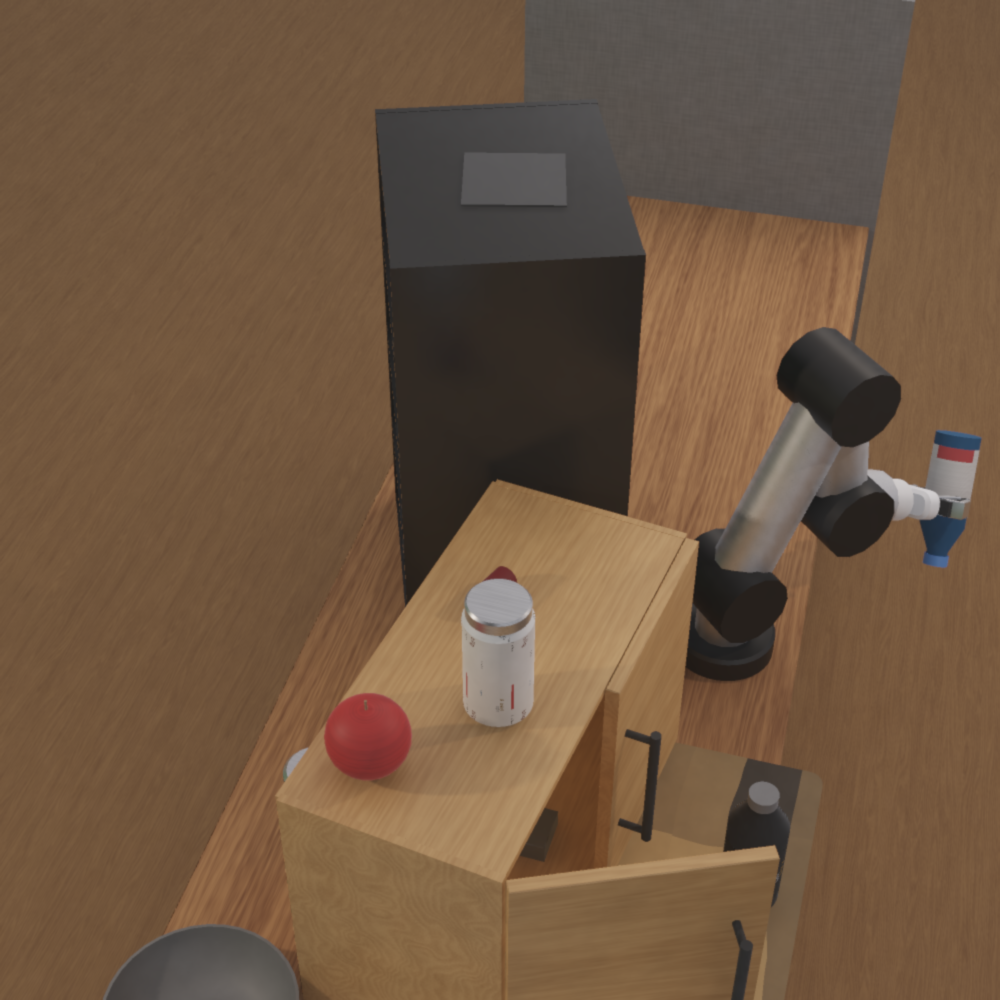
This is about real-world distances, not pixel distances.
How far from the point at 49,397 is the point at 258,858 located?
1886mm

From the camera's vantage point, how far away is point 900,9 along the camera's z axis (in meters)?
2.455

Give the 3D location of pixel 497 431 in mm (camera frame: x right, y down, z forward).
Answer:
(-3, -72, 1703)

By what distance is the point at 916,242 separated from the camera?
12.628 ft

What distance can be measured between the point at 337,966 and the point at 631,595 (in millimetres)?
450

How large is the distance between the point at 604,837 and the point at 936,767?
116.9cm

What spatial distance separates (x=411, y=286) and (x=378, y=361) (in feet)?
6.283

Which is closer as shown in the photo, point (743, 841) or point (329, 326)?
point (743, 841)

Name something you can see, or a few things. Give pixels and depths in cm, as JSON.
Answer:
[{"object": "bottle", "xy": [948, 482], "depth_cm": 198.2}, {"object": "jar", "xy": [498, 652], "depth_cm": 139.3}]

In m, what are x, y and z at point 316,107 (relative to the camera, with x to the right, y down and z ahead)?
(-0.492, -1.053, 4.361)

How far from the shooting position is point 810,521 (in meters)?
1.862

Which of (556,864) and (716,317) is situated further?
(716,317)

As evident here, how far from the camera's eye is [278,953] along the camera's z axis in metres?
1.583

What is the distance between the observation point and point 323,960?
1535 millimetres

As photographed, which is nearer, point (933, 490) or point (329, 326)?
point (933, 490)

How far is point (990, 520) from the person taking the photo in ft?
10.148

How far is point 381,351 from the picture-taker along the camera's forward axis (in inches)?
138.13

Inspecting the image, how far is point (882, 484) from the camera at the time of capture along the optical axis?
1.892m
